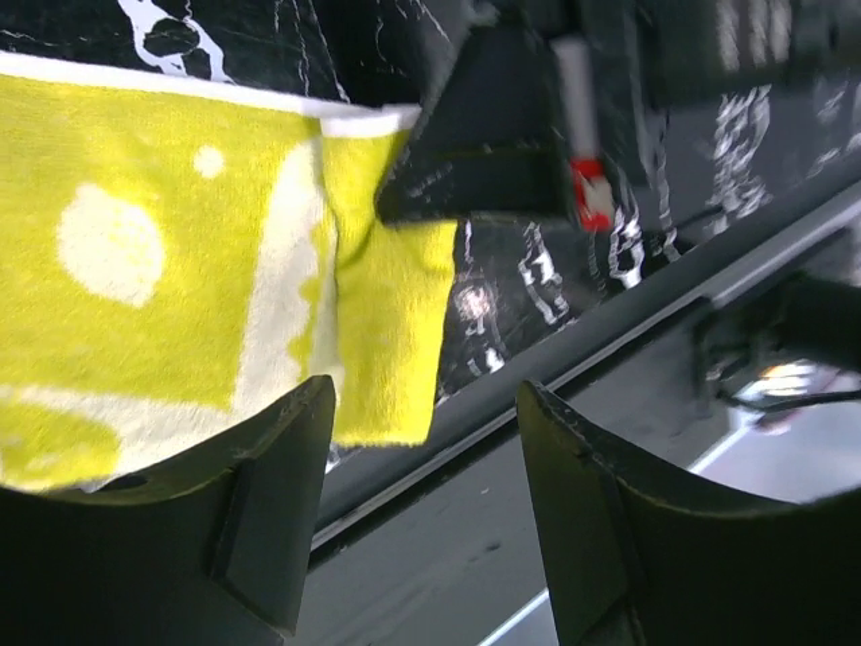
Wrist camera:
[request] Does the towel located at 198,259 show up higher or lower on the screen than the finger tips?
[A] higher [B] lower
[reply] A
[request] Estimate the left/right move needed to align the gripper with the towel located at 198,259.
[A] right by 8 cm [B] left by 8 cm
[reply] B
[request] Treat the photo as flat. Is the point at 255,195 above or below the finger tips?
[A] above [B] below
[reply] A
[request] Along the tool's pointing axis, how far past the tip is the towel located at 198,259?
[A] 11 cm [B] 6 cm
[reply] B
